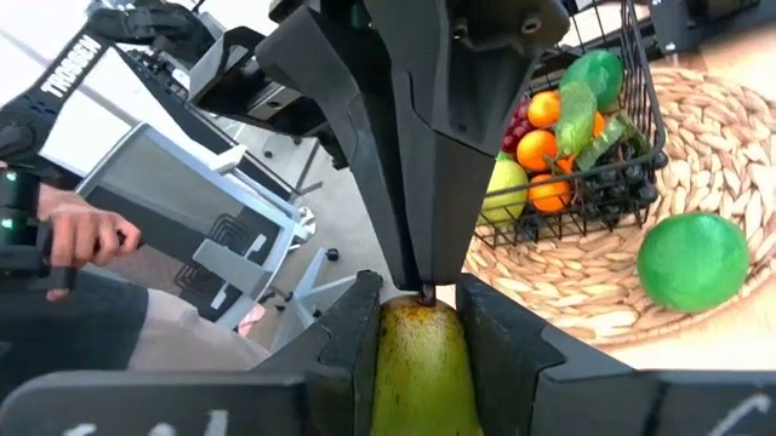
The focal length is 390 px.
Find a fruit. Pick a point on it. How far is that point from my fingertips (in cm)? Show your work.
Where the fingertips would meet: at (422, 288), depth ≈ 10.9 cm
Fruit: at (694, 253), depth ≈ 29.4 cm
Forward = object depth - fingertip depth = 29.4 - 10.9 = 18.5 cm
Right of the fingertips ≈ 22.3 cm
Down from the fingertips ≈ 0.6 cm
Distance = sqrt(forward^2 + right^2 + down^2) = sqrt(18.5^2 + 22.3^2 + 0.6^2) = 29.0 cm
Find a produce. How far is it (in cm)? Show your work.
Pixel: (597, 68)
Edges: (573, 63), (620, 90)
Size in pixels = sqrt((620 - 573)^2 + (90 - 63)^2) = 54 px
Actual size ≈ 6.4 cm
Distance from the camera = focal length * actual size / size in pixels = 390 * 6.4 / 54 = 46.2 cm
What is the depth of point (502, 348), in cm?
7.3
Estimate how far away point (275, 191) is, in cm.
252.3
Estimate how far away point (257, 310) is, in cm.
204.9
